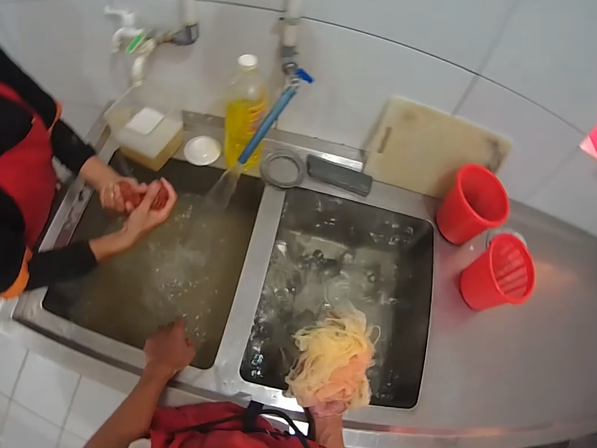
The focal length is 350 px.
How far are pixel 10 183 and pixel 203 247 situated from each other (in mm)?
521

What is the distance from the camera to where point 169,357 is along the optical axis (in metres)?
0.579

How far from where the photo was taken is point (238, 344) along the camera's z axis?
652 millimetres

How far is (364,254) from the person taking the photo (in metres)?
0.979

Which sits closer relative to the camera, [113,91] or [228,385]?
[228,385]

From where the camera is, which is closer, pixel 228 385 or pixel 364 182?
pixel 228 385

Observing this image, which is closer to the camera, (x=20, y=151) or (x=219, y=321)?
(x=20, y=151)

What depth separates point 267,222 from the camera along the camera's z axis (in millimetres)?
773

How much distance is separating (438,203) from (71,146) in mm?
894

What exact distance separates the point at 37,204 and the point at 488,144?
1.026 m

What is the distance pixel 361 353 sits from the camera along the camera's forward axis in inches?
22.62

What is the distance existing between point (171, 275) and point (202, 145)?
0.336 meters

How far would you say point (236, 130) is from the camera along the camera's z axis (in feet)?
2.342

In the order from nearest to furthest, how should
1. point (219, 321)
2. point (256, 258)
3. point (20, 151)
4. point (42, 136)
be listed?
point (20, 151) < point (42, 136) < point (256, 258) < point (219, 321)

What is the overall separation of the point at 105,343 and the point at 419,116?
821mm

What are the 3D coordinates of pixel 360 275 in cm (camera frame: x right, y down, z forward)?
(18.0, 14.5, 98.0)

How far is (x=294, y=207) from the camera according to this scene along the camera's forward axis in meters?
1.028

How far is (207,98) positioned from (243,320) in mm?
525

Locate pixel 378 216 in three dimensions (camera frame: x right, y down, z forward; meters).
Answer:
(0.215, -0.017, 0.929)

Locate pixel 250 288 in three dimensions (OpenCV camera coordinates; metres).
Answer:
(-0.095, 0.133, 0.709)

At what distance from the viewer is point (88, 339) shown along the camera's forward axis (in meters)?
0.578

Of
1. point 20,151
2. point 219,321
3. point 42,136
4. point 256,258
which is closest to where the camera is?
point 20,151

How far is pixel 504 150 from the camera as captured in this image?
77.1 centimetres
